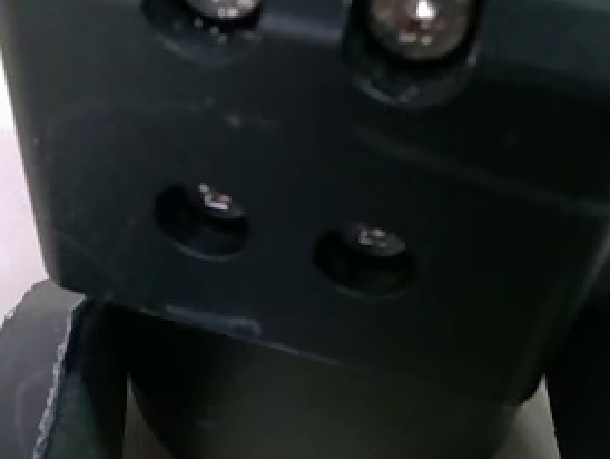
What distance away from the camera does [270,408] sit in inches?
3.00

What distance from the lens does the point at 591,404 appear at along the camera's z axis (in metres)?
0.078

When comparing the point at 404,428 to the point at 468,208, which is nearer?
the point at 468,208

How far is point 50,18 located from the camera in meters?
0.054

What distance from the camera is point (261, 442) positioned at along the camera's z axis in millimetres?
79

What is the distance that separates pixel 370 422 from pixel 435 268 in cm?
2.2

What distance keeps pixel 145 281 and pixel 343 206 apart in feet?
0.055

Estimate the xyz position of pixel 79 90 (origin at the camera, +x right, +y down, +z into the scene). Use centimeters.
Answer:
(-1.5, -0.9, 5.6)

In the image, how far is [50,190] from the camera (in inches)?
2.40

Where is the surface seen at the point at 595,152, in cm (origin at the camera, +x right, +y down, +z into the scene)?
(1.7, -0.5, 5.3)

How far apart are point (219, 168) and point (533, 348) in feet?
0.081

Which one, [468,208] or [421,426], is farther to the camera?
[421,426]

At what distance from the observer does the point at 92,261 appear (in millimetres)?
64

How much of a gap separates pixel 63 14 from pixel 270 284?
0.075 feet

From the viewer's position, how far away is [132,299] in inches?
2.57

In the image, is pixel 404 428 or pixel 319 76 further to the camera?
pixel 404 428

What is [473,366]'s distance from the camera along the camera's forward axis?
2.46 inches

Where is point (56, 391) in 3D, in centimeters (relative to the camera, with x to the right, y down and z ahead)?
(-1.9, 1.3, 6.7)

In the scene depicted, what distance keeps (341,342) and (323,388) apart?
1.1cm

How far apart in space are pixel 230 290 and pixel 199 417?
0.87 inches

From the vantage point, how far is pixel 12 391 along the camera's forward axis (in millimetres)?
67
